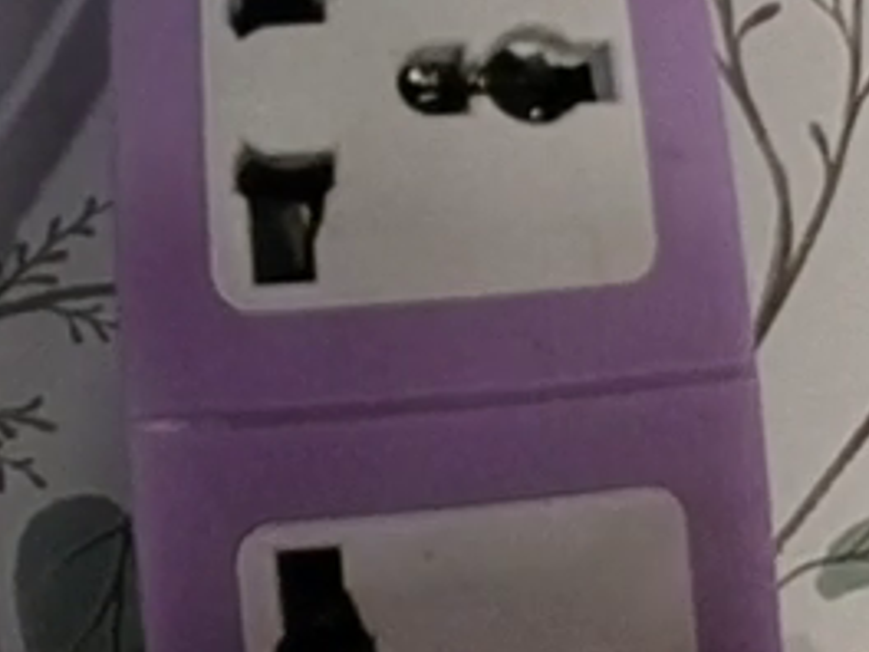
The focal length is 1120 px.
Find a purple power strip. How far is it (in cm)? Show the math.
Position in the image: (455, 535)
Opposite edges: (119, 215), (730, 170)
Apparent span = √((730 − 119)² + (215 − 170)²) = 613 px
True span ≈ 4.7 cm
Distance from the camera = focal length × true span / apparent span = 1120 × 4.7 / 613 = 8.6 cm
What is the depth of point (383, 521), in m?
0.079
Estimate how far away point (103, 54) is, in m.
0.113
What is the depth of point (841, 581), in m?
0.112
